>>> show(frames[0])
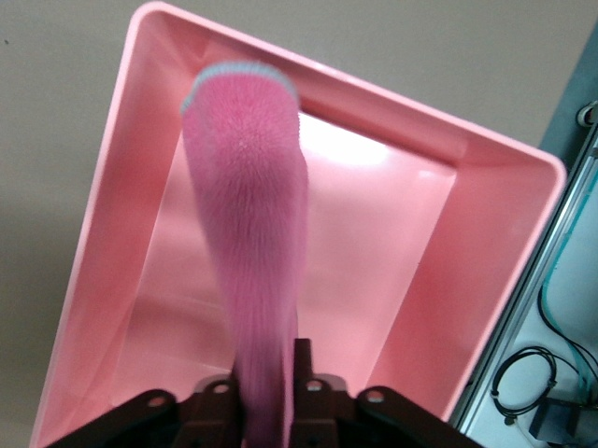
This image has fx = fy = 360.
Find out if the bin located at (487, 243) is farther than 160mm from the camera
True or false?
true
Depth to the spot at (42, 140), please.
272mm
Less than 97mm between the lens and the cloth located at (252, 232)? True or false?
false
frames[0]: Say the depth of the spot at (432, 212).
306mm
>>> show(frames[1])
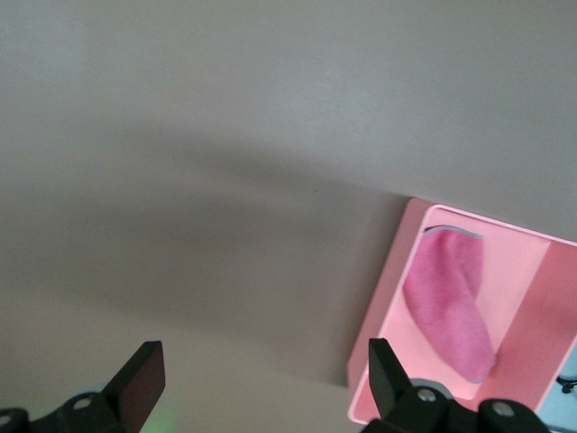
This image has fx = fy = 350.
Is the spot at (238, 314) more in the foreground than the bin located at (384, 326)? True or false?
false
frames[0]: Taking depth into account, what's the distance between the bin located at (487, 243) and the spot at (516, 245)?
26mm
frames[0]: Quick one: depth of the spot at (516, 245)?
219mm
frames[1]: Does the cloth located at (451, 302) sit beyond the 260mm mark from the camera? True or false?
true
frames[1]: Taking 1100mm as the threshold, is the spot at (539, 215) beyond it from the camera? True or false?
false
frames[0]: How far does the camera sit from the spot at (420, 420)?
98mm
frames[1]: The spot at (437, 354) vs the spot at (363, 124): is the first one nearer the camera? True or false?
false
